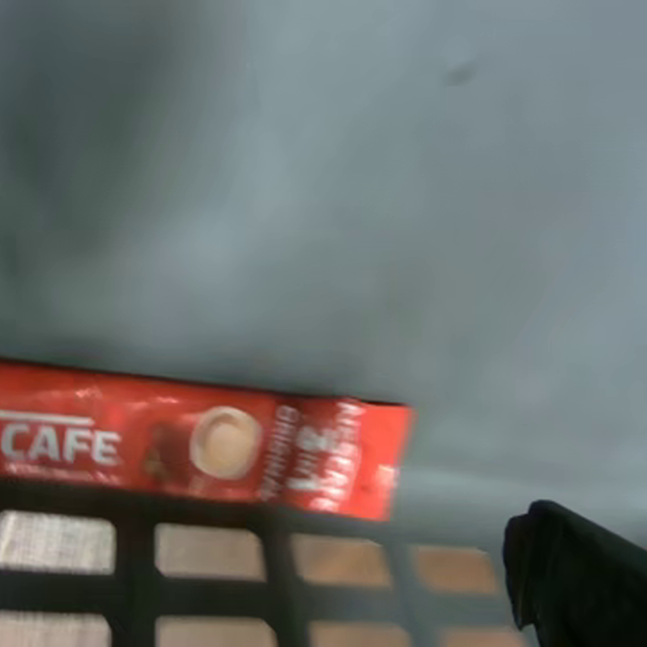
To line up with the red Nescafe sachet at pixel (x=60, y=441), the gripper must shift left.
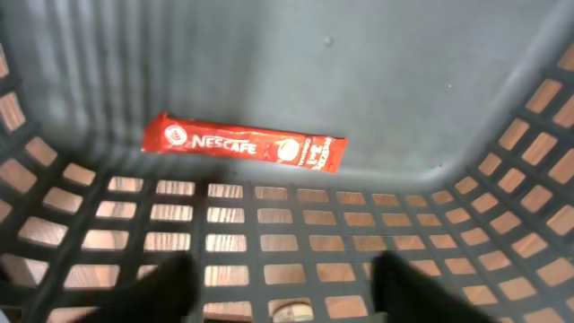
To line up with the basket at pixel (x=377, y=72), the gripper must shift right.
